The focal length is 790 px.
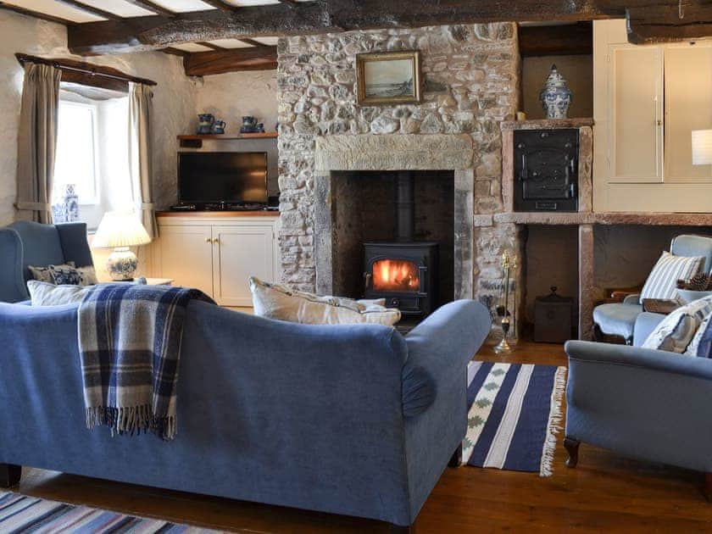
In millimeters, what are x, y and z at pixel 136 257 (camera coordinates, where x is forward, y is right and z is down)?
(7172, -1997, -89)

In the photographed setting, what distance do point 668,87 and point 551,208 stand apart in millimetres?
1214

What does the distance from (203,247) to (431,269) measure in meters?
2.28

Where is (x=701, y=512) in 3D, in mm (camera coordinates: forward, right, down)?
(3064, 1345, 955)

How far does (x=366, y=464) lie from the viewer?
2.71 metres

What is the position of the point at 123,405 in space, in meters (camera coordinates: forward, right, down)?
(2.82, -0.83, 0.50)

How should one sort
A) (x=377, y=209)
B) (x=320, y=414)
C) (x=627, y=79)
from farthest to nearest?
1. (x=377, y=209)
2. (x=627, y=79)
3. (x=320, y=414)

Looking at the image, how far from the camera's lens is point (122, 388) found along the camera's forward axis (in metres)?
2.82

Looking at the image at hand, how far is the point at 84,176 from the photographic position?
7.12 meters

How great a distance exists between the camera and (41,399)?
123 inches

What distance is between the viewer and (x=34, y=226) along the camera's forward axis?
18.6ft

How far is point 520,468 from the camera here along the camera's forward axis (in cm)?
355

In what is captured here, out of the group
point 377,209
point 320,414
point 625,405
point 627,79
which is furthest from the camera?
point 377,209

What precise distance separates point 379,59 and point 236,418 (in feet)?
13.7

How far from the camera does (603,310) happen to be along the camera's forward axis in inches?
207

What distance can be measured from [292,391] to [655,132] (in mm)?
4210

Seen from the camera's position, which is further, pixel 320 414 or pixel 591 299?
pixel 591 299

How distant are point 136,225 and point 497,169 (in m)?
3.01

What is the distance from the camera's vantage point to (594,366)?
10.9 ft

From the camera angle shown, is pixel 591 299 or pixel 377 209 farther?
pixel 377 209

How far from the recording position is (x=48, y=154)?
599 cm

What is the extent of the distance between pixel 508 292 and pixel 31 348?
4.04 m

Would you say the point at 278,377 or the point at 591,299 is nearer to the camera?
the point at 278,377
